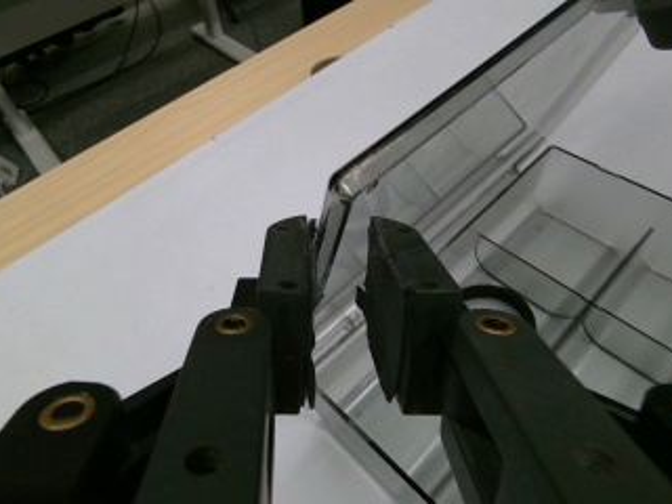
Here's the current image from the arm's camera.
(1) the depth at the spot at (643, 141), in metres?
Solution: 0.313 metres.
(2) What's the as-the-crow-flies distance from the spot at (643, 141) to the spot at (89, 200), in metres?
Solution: 0.393 metres.
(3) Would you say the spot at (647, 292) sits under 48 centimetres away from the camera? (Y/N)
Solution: Y.
